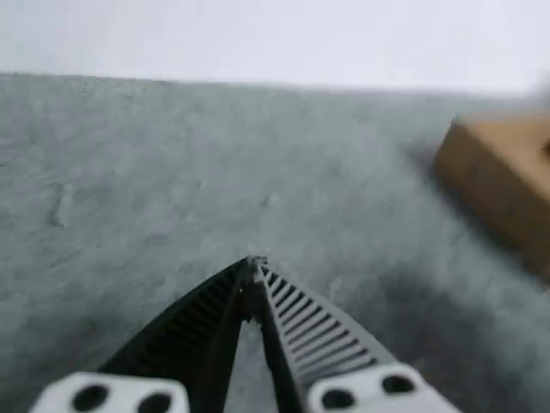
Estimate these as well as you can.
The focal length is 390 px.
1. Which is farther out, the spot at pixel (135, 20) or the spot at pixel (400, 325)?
spot at pixel (135, 20)
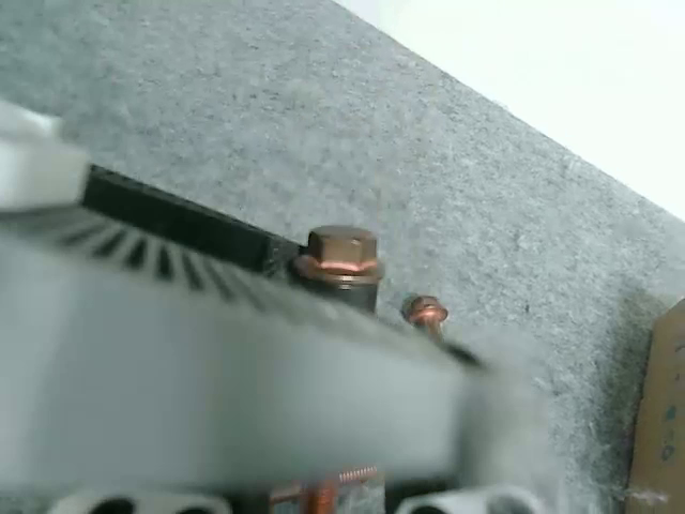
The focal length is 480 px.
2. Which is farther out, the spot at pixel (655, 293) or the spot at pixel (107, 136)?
spot at pixel (655, 293)
